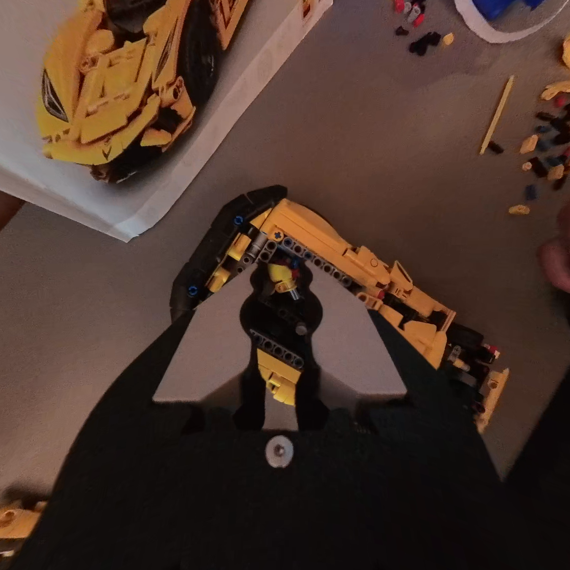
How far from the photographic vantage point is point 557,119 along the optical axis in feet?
0.82

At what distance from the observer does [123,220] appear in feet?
0.52

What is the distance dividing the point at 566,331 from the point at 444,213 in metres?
0.20

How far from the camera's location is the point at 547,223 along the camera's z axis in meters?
0.25

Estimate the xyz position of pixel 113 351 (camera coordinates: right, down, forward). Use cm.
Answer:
(-13.2, 5.1, 18.4)

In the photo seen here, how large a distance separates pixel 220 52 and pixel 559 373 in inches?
16.89

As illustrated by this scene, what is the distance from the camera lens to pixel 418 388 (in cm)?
6.6

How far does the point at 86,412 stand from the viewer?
7.13 inches

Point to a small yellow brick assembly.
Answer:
[279, 379]

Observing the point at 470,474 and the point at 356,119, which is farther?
the point at 356,119

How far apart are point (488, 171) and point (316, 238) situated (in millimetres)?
219

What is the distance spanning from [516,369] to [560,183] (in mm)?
203

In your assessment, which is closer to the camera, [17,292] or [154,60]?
[154,60]

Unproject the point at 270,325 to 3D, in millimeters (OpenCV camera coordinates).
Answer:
(-10, 29, 171)

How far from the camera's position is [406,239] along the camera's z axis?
22.6 centimetres

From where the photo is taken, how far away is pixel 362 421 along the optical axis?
64 millimetres

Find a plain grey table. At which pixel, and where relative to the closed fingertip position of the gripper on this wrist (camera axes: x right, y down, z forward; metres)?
(370, 129), offset (0.077, -0.127, 0.064)

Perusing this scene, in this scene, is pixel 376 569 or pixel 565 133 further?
pixel 565 133

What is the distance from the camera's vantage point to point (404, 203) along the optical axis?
0.737 ft
